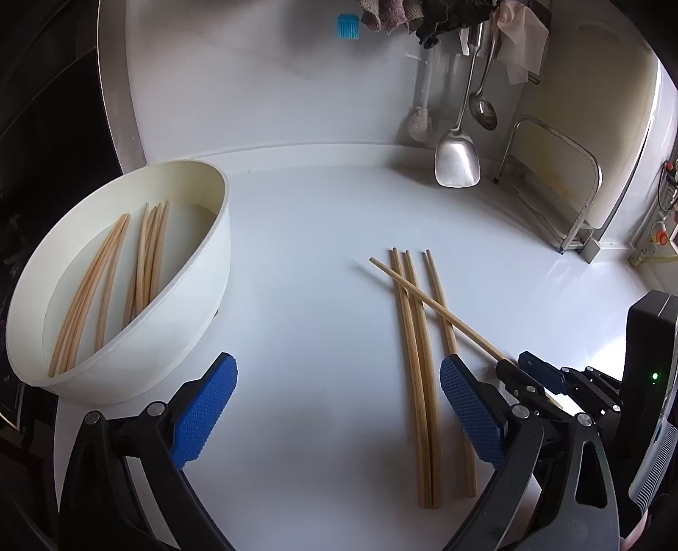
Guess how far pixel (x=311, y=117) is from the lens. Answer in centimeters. 34.2cm.
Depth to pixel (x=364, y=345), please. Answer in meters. 0.197m.
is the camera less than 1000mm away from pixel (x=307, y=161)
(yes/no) Yes.
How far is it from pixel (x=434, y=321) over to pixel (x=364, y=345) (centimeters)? 6.7cm.
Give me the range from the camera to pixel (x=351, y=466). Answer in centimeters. 13.6cm.
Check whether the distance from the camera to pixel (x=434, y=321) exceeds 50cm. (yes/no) No.
